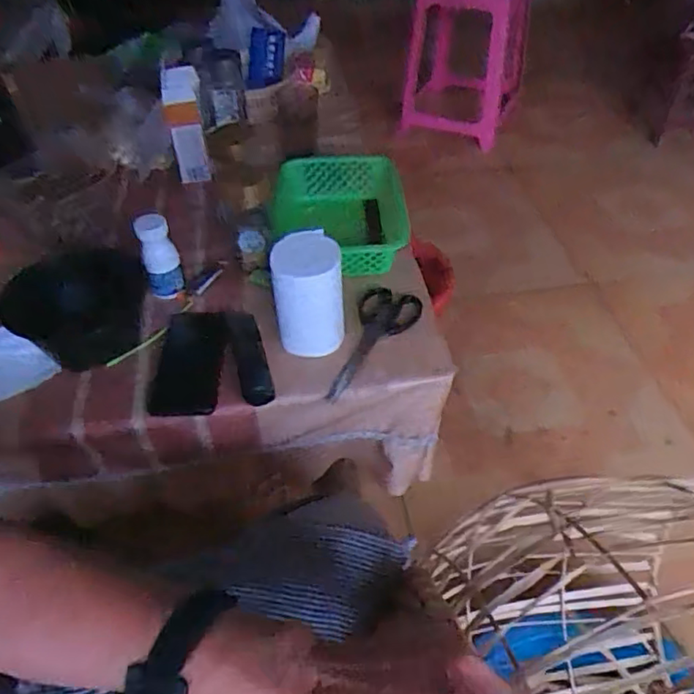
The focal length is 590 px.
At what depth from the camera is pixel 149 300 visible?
781mm

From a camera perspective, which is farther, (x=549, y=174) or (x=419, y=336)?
(x=549, y=174)

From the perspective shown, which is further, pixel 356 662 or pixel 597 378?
pixel 597 378

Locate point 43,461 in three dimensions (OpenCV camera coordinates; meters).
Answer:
(-0.353, 0.133, 0.681)

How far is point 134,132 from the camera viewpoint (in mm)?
1020

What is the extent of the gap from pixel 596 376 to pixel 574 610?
598mm

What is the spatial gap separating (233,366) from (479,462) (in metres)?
0.65

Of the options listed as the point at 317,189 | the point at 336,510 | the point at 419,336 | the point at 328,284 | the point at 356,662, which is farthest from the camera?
the point at 317,189

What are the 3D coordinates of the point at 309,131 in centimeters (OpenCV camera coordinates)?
(-6.7, -38.4, 104.5)

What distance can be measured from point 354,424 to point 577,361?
2.380 ft

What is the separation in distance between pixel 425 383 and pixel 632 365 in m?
0.73

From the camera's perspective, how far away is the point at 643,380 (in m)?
1.19

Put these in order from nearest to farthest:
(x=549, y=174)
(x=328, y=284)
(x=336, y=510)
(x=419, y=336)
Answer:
1. (x=336, y=510)
2. (x=328, y=284)
3. (x=419, y=336)
4. (x=549, y=174)

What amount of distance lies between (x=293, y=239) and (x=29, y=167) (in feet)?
1.98

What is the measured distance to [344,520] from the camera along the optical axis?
51.5 cm

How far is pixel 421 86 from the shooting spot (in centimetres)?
213.2

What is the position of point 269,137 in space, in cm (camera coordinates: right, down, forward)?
(-14.1, -37.9, 106.3)

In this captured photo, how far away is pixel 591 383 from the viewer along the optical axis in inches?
48.13

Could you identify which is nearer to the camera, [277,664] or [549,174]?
[277,664]

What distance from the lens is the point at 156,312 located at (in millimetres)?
780

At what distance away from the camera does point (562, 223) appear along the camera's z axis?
5.308ft

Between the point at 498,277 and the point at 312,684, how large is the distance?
139.4cm

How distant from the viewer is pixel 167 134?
3.184 ft
